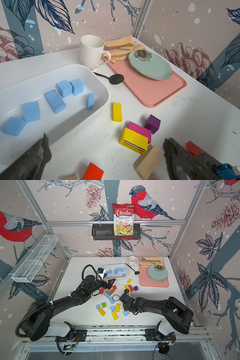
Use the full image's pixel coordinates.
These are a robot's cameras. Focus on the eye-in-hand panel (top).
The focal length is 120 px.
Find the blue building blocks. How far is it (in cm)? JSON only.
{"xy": [54, 101], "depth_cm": 31.1}
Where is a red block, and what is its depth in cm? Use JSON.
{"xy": [93, 173], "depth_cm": 21.2}
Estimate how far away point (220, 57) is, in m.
0.524
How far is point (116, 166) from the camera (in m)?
0.252
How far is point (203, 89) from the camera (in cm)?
51.5
